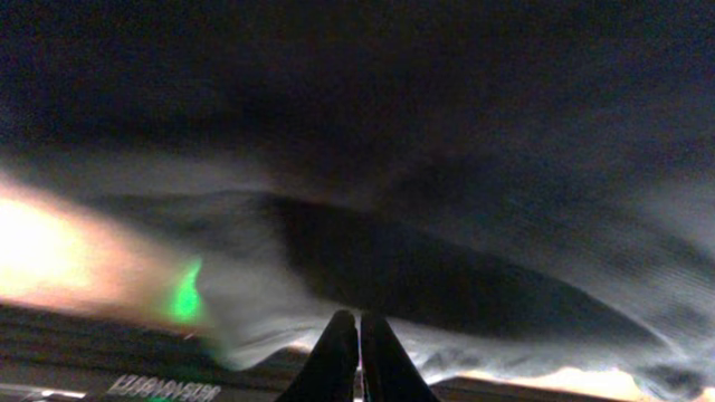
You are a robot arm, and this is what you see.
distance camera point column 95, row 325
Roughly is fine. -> From the viewpoint of this photo, point column 95, row 325 is 15 cm away.
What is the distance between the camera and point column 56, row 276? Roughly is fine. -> Point column 56, row 276 lies at roughly 11 cm from the camera.
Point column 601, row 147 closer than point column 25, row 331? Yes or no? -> yes
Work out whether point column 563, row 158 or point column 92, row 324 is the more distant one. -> When point column 563, row 158 and point column 92, row 324 are compared by camera distance, the farther is point column 92, row 324.
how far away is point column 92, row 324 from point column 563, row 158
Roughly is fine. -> As the crow flies, point column 563, row 158 to point column 92, row 324 is 18 cm.
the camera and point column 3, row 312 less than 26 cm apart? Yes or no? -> yes
